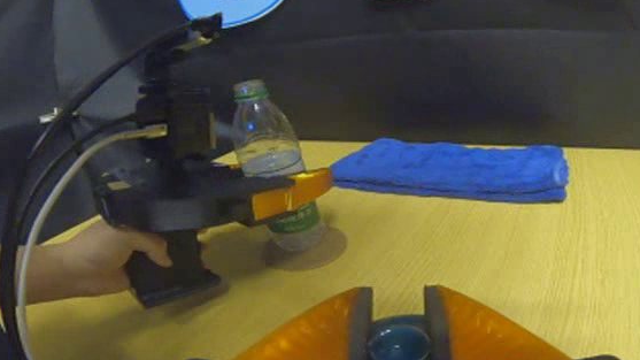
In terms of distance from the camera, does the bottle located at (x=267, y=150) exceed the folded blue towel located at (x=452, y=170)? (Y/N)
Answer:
N
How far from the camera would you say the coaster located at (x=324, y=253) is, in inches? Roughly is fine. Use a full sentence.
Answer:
Seen from the camera, the coaster located at (x=324, y=253) lies at a depth of 15 inches.
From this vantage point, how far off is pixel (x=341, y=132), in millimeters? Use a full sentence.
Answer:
Pixel (x=341, y=132) lies at roughly 691 millimeters from the camera.
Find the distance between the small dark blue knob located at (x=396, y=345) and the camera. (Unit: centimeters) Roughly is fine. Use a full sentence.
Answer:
The distance between the lens and the small dark blue knob located at (x=396, y=345) is 10 centimeters.
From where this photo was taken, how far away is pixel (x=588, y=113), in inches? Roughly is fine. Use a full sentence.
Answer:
Pixel (x=588, y=113) lies at roughly 16 inches from the camera.
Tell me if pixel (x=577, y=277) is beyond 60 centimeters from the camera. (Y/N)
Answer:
N
